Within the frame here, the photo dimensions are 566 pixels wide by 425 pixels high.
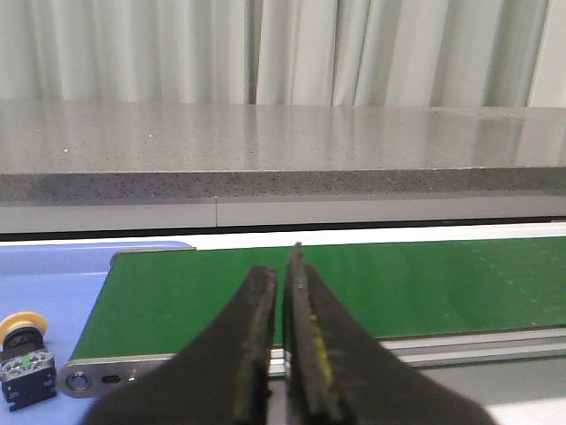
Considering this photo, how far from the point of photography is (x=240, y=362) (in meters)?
0.07

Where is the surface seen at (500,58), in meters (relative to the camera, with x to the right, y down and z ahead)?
(0.630, -0.388, 1.269)

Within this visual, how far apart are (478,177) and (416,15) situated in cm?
72.3

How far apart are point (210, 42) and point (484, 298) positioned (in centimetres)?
99.6

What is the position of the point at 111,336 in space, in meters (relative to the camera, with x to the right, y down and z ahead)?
(-0.122, 0.101, 0.309)

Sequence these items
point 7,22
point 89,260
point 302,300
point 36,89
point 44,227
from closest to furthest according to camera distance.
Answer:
point 302,300 → point 89,260 → point 44,227 → point 7,22 → point 36,89

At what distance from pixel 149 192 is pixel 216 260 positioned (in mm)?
221

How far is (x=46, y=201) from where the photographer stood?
575 mm

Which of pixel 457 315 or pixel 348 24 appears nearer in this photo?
pixel 457 315

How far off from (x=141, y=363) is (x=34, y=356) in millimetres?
115

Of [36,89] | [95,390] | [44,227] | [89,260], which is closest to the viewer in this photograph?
[95,390]

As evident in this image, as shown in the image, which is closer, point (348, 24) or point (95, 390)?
point (95, 390)

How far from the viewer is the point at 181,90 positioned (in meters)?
1.17

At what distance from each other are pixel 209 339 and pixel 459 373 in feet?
1.13

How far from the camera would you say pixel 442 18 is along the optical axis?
117.8 cm

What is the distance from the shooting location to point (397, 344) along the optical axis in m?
0.32

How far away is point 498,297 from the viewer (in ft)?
1.22

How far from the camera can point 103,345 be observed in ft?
0.98

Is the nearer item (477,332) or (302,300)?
(302,300)

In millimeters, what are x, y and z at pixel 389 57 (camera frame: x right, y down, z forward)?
(306, -390, 1261)

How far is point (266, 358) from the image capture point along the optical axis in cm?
8.7

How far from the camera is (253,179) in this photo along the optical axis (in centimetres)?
60.8

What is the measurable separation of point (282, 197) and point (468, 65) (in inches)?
36.28
